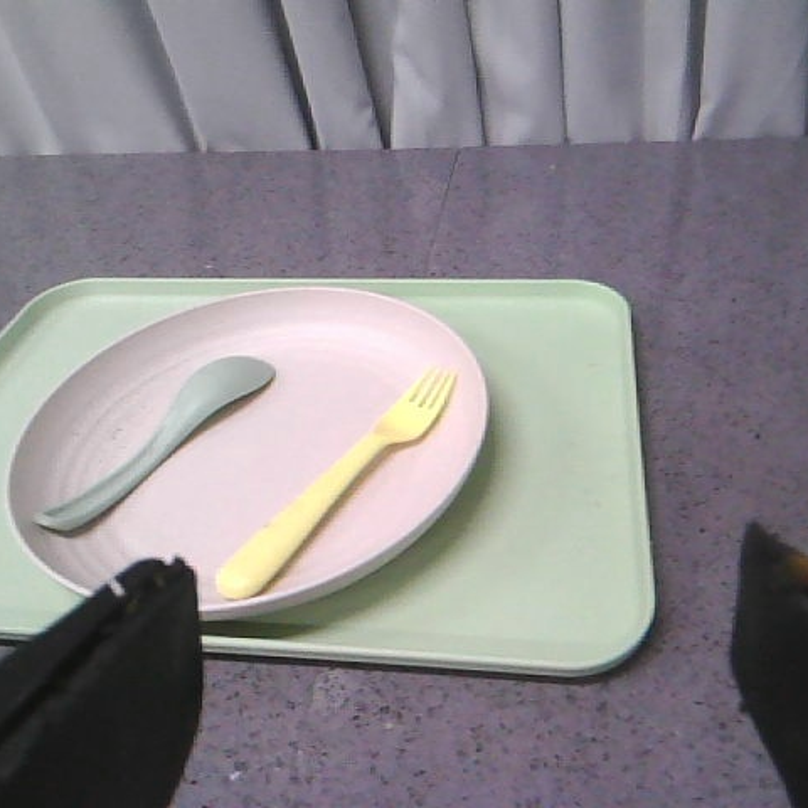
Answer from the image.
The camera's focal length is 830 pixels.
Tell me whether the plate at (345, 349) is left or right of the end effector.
The plate? left.
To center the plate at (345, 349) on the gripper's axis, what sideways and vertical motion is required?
It's 62 millimeters left and 76 millimeters down.
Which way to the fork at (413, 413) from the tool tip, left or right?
From what I can see, left.
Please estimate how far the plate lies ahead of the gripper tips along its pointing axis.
351 millimeters from the fingertips.
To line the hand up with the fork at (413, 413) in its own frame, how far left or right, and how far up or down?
The gripper should go 21 millimeters left and 91 millimeters down.
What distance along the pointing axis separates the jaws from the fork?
294 millimeters.
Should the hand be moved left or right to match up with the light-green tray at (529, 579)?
Right, that's it.
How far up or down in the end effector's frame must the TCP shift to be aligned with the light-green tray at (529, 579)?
Go 127 millimeters down.
